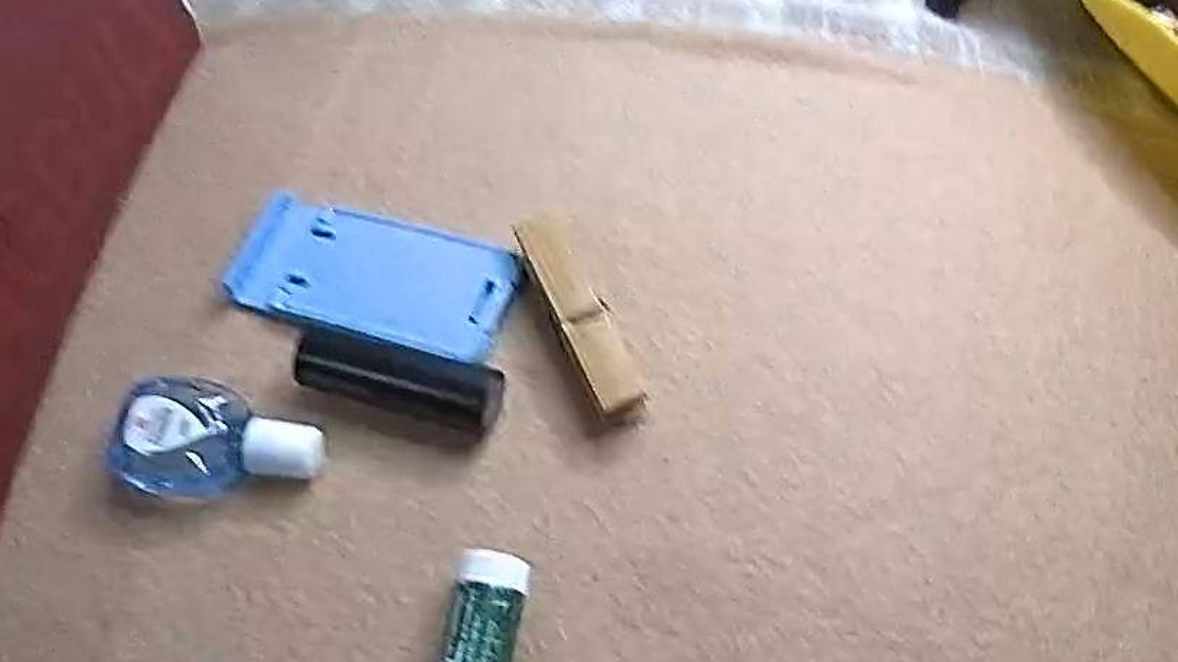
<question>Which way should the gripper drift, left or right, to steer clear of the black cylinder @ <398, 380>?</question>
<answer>Right</answer>
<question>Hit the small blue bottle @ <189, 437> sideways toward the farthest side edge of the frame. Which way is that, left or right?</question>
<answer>Right</answer>
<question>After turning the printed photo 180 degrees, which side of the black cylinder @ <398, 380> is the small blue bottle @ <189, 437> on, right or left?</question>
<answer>Right</answer>
